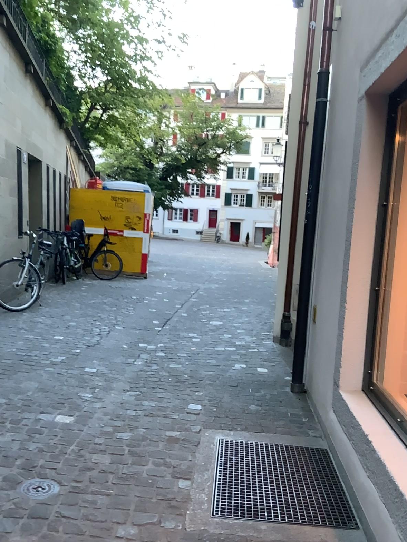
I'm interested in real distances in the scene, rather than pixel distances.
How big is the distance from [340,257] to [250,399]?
4.38 feet

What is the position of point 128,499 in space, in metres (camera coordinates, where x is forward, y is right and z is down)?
(2.51, -0.34, 1.04)

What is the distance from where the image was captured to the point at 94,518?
2.35 meters

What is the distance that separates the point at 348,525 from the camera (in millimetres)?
2401

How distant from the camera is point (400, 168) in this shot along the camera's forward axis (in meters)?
3.08

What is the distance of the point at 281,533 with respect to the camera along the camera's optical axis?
2.33 metres

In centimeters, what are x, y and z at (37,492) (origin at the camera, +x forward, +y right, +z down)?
(251, -76, 101)

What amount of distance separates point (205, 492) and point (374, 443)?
0.83m

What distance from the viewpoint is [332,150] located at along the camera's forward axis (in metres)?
3.99

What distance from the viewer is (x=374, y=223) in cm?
316

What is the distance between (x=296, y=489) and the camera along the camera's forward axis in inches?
108

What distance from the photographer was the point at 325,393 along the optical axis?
143 inches

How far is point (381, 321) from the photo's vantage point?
3175mm

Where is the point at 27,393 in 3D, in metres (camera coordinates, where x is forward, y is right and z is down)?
(3.84, -1.23, 0.86)

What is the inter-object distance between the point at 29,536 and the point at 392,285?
2.25 meters

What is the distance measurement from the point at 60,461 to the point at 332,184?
2.52 m

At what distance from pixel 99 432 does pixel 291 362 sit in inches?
81.6
